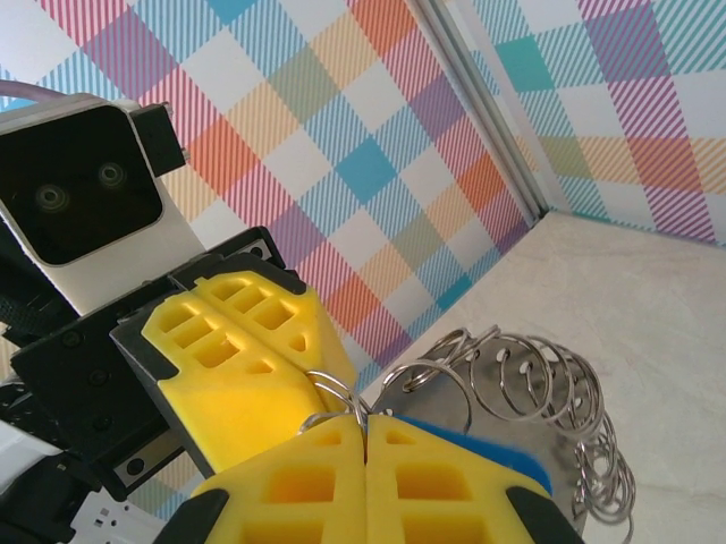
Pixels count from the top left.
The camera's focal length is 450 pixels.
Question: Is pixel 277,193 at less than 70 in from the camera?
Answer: yep

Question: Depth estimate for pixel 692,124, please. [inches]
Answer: 21 in

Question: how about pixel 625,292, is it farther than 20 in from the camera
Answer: yep

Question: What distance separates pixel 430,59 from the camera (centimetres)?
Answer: 77 cm

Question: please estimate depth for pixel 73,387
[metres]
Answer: 0.14 m

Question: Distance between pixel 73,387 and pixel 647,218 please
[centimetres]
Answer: 80 cm

